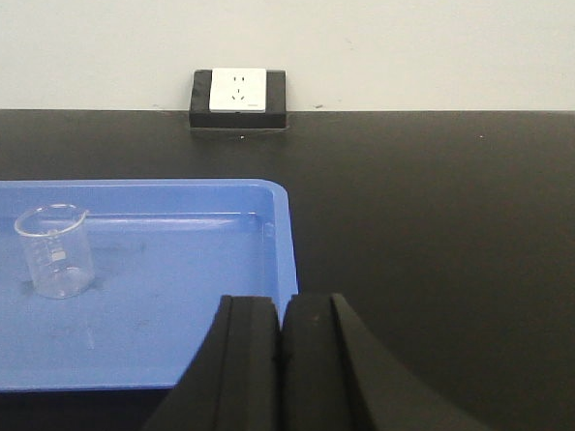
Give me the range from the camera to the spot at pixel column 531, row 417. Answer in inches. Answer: 11.4 in
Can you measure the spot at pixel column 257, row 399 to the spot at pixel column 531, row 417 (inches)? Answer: 10.7 in
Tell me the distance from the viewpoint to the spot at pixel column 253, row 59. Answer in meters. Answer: 0.765 m
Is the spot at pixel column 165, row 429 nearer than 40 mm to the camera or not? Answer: no
